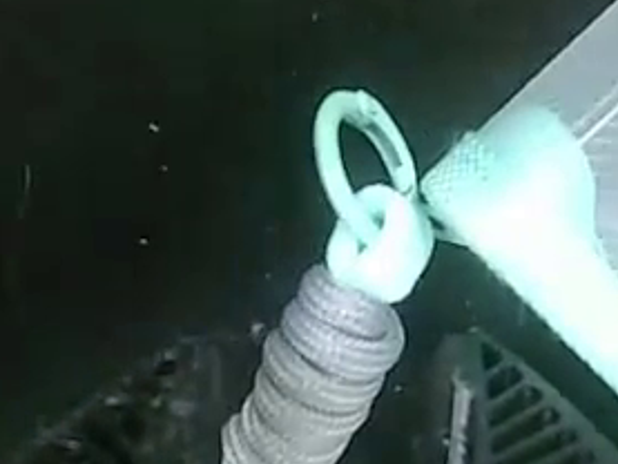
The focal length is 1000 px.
The strap at pixel x=311, y=418 is at a depth of 12.8cm.
In this image, the depth of the spot at pixel x=201, y=143 is roughly 14.0cm.
The spot at pixel x=27, y=54 has a depth from the camera of 13.7cm.
A string stretched from the strap at pixel x=311, y=418 to the spot at pixel x=201, y=143 would measure 4.1cm.
The distance separating the spot at pixel x=480, y=134 and the spot at pixel x=56, y=250 is roughly 6.2cm.
